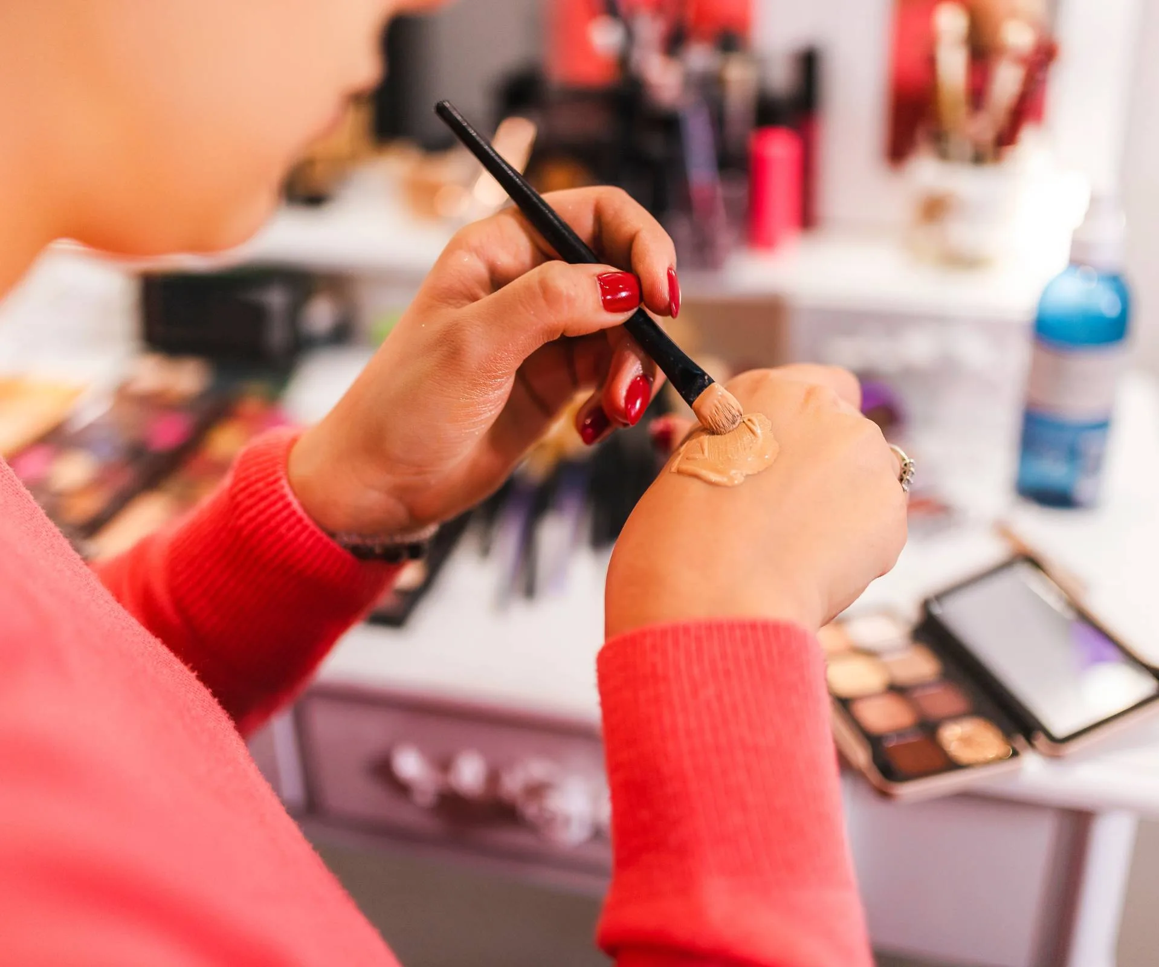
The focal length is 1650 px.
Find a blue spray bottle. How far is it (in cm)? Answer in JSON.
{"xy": [1075, 365], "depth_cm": 93.4}
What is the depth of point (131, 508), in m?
1.018
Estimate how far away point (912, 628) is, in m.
0.887
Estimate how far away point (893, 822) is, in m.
0.847
